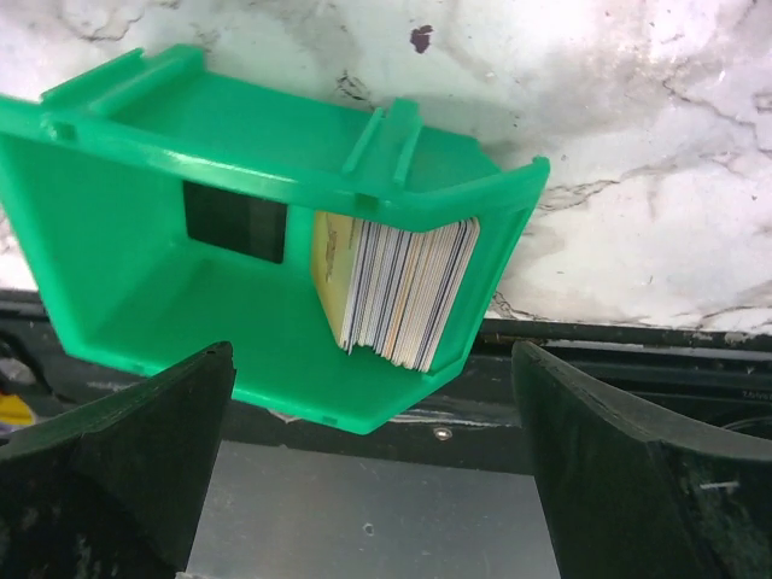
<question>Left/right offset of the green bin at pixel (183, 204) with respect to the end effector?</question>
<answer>left: 9.9 centimeters</answer>
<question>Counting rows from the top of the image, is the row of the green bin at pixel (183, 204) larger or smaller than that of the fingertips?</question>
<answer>smaller</answer>
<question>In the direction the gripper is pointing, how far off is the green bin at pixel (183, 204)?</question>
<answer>11.0 centimeters</answer>
